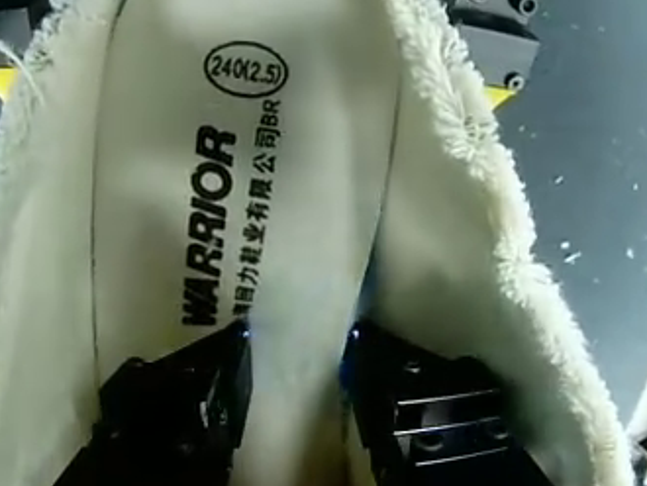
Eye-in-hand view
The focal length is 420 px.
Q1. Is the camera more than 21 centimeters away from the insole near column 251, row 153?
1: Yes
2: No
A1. 2

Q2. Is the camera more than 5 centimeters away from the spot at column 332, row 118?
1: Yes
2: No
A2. 1

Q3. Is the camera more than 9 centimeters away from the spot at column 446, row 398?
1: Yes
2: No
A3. 2

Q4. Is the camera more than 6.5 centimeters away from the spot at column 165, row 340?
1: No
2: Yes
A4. 2

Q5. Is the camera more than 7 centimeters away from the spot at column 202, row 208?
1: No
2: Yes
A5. 2

